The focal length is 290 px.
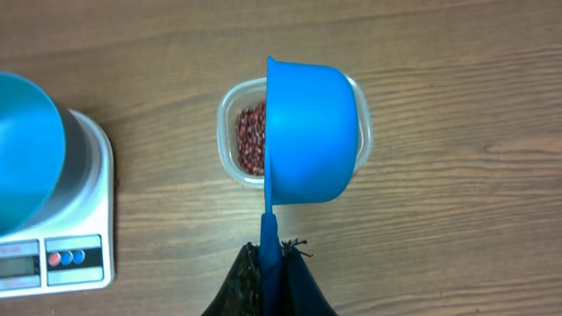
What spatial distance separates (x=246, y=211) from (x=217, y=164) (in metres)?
0.070

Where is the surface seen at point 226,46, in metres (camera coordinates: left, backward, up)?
(0.072, -0.396, 0.154)

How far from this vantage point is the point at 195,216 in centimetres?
35.4

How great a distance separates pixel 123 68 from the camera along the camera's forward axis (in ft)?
1.288

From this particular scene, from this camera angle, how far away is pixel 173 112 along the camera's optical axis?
14.94 inches

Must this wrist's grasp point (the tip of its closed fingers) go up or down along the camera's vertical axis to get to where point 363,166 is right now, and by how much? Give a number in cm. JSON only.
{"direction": "up", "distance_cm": 2.3}

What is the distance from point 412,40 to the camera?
39.2cm

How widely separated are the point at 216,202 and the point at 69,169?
0.156 meters

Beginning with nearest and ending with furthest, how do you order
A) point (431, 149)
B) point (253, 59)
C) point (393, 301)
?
point (393, 301) < point (431, 149) < point (253, 59)

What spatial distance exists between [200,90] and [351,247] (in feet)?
0.919

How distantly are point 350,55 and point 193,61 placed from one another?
21.7cm

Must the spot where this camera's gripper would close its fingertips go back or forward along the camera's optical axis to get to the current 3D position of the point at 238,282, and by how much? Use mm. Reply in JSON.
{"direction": "back", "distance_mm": 29}

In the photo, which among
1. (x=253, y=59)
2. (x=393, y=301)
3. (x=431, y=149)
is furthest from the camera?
(x=253, y=59)

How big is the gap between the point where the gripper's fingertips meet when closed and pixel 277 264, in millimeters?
17

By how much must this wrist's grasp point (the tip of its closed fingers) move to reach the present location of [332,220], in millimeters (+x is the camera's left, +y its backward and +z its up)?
(-66, -255, -44)

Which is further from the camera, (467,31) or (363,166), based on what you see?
(467,31)

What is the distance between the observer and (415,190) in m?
0.354

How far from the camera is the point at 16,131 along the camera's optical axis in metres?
0.334

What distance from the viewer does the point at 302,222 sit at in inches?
13.78

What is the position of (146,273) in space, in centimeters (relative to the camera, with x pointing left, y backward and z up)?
(16.1, -34.3, -14.1)

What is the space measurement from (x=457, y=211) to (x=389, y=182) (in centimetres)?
9.0

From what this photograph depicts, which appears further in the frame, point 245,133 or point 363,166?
point 363,166

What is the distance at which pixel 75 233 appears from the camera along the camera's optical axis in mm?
332

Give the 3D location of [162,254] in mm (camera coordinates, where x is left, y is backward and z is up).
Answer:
(143, -346, -119)

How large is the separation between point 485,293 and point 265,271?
14.86 inches

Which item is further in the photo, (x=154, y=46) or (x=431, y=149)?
(x=154, y=46)

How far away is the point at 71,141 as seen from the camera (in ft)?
0.913
